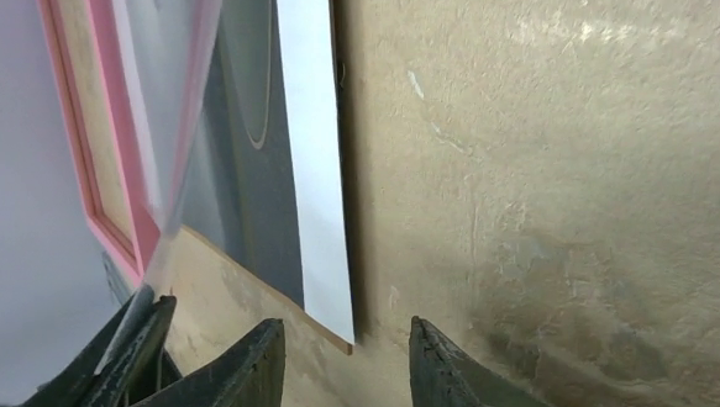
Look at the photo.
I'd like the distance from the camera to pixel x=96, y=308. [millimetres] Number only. 820
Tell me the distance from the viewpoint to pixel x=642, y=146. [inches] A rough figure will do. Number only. 4
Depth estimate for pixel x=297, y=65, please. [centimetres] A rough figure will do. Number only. 20
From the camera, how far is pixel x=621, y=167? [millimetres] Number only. 108
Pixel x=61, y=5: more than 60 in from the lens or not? no
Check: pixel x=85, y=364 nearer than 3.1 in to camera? no
